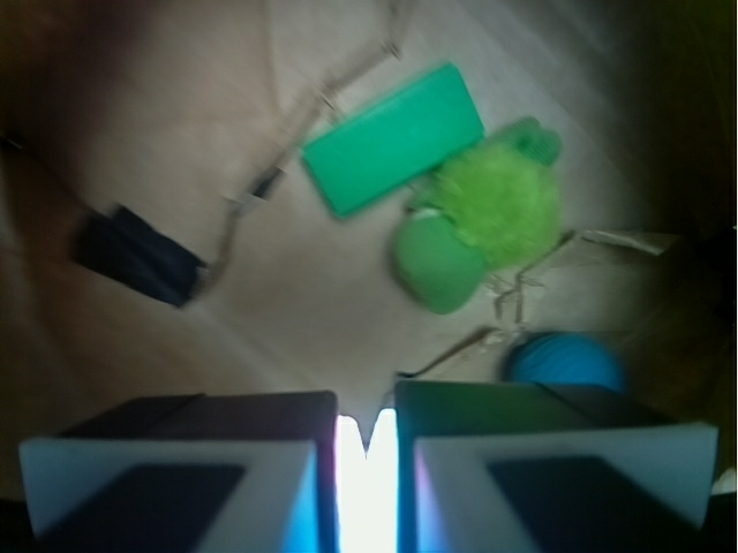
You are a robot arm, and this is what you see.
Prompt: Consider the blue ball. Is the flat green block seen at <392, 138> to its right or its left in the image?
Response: left

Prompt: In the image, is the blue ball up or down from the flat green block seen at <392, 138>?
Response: down

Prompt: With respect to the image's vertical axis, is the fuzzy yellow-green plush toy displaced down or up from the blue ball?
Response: up

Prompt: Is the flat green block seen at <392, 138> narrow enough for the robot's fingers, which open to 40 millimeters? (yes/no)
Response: yes

